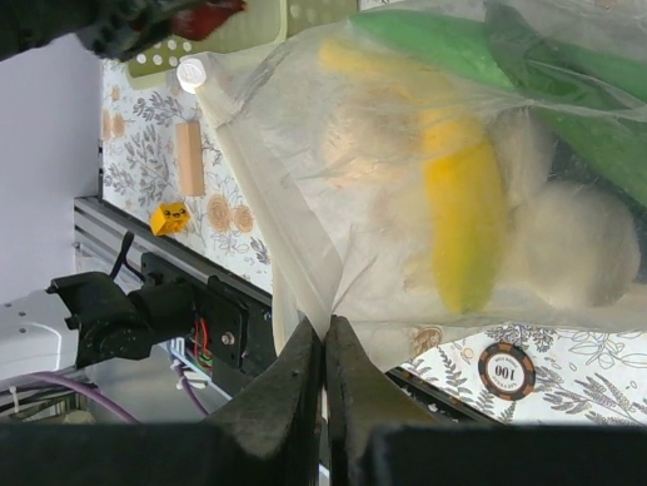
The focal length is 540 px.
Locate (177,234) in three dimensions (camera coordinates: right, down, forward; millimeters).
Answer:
(-167, -9, 619)

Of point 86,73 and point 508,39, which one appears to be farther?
point 86,73

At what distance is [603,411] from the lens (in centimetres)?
32.3

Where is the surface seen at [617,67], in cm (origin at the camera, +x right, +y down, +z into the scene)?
(14.1, -8.4, 25.9)

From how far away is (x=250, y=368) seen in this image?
54.8 centimetres

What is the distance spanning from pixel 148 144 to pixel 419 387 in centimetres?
42.2

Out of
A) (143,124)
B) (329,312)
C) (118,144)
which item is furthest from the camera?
(118,144)

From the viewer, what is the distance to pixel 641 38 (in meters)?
0.273

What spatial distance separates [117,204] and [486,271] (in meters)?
0.598

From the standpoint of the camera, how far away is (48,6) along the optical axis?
327 mm

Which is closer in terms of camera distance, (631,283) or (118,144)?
(631,283)

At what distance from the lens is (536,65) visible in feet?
0.828

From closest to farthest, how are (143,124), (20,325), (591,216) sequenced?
1. (591,216)
2. (20,325)
3. (143,124)

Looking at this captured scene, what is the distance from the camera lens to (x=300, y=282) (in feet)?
0.481

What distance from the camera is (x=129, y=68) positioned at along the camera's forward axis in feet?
1.572

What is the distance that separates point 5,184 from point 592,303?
74.0 cm

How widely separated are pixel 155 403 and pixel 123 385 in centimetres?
9.2

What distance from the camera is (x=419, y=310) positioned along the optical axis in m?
0.193

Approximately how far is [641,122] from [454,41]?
91mm

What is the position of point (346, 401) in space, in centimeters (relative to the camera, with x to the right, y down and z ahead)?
(0.4, 2.5, 8.6)

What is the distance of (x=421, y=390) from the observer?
0.416 meters

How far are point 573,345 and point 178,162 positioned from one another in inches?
16.81

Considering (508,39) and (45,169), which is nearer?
(508,39)
